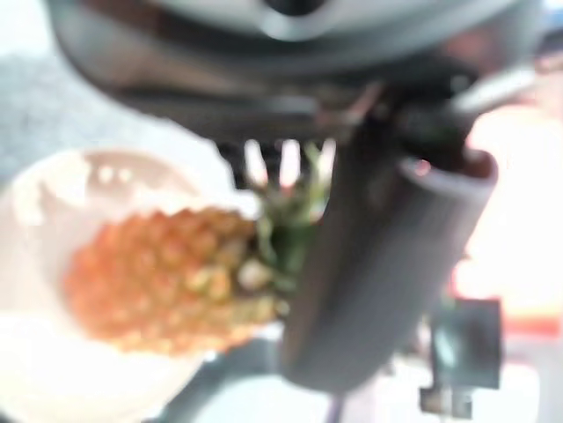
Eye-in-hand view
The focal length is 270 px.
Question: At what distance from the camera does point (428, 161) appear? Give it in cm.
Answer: 5.5 centimeters

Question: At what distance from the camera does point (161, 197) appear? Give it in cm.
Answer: 18.5 centimeters

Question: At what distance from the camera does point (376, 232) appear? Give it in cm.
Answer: 5.2 centimeters

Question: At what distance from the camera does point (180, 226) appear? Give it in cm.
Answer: 13.4 centimeters

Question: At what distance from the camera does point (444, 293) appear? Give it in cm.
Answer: 6.1 centimeters

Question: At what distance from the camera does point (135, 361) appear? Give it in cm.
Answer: 16.6 centimeters

